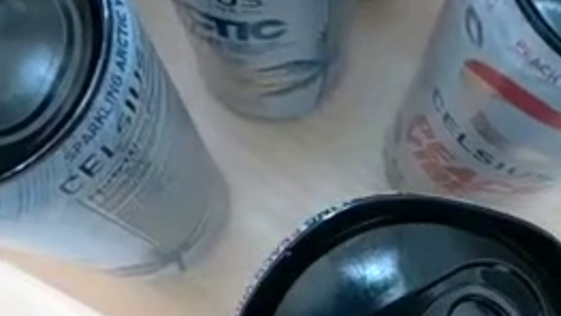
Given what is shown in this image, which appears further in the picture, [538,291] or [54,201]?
[54,201]

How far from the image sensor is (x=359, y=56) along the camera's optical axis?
0.279 metres

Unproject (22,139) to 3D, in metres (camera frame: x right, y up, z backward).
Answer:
(-0.039, 0.002, -0.111)

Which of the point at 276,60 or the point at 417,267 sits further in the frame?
the point at 276,60

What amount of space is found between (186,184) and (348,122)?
104 mm

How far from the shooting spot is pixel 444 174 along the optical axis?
19.7 centimetres

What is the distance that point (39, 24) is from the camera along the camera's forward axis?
0.113 metres

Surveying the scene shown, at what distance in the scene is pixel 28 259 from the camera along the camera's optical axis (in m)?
0.306

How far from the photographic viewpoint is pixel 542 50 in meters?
0.112

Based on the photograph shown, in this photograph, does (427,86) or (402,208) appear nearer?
(402,208)

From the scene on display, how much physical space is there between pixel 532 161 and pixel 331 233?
80 millimetres

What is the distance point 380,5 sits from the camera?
0.284m

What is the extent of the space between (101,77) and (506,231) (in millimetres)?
65

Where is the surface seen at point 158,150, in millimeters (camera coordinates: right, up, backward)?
(-25, 1, -148)

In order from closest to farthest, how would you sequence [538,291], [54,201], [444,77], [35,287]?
[538,291]
[54,201]
[444,77]
[35,287]

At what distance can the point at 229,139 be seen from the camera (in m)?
0.271

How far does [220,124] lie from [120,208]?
0.128 m

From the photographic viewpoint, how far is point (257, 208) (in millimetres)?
275

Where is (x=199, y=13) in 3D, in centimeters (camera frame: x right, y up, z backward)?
(-2.0, 3.6, -18.7)

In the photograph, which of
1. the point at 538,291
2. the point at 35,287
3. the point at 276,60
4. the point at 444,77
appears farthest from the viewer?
the point at 35,287

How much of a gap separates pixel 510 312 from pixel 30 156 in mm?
74

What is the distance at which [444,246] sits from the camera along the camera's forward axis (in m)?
0.094
